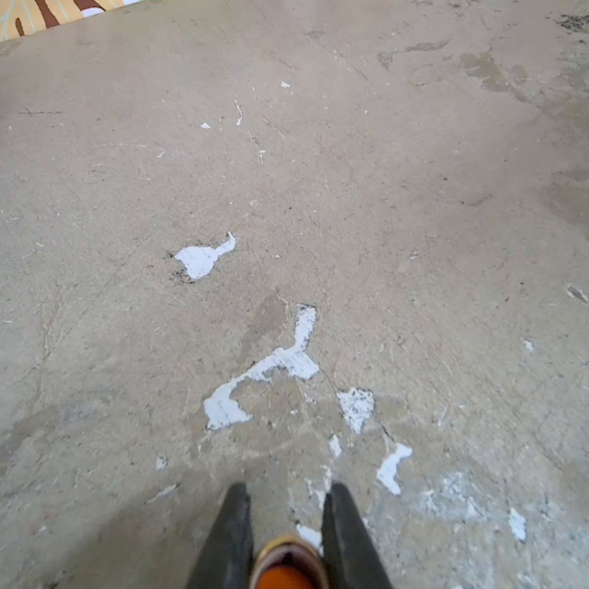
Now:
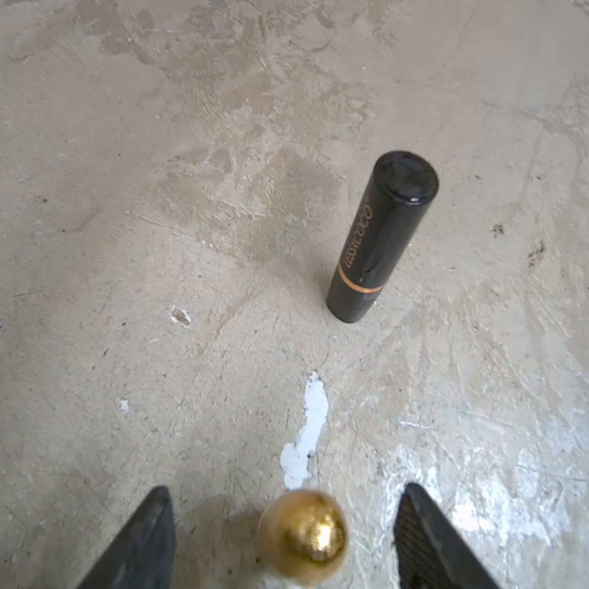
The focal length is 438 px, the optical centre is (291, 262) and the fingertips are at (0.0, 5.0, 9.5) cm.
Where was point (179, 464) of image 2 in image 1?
out of view
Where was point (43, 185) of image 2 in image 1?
[443, 168]
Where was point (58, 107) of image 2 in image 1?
[451, 120]
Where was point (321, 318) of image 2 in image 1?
out of view
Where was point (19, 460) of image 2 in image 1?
[439, 352]
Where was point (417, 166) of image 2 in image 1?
out of view
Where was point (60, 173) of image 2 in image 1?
[456, 163]
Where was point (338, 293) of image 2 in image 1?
out of view
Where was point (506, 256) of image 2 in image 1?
out of view
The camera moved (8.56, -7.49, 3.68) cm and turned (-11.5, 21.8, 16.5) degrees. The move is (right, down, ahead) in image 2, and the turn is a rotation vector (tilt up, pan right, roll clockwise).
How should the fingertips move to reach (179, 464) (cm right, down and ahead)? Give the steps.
In image 1: out of view, so can't triangulate
Depth ≈ 15.6 cm
Right of the camera ≈ -4.0 cm
Down from the camera ≈ 6.7 cm
Offset = (right, down, depth) − fingertips = (-4.0, 6.7, 15.6) − (0.0, 5.0, 9.5) = (-4.0, 1.7, 6.1) cm
Between the fingers? no
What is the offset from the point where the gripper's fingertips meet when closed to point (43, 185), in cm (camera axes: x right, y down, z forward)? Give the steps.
In image 1: (443, 168)
Lens distortion: small
Without the rotation = (443, 168) rotated by (11.5, -21.8, -16.5) degrees = (230, 60)
Parallax in x = 230 − 43 = 187 px
Pixels from centre = 230 − 291 = -61 px
Depth = (focal length × move right − pixels from centre × move ahead) / parallax = (438 × 8.56 − (-61) × 3.68) / 187 = (3749.28 − (-224.48)) / 187 = 3973.76 / 187 = 21.3 cm
Right of the camera ≈ -12.1 cm
Down from the camera ≈ -3.5 cm
Offset = (right, down, depth) − fingertips = (-12.1, -3.5, 21.3) − (0.0, 5.0, 9.5) = (-12.1, -8.5, 11.8) cm
Between the fingers? no
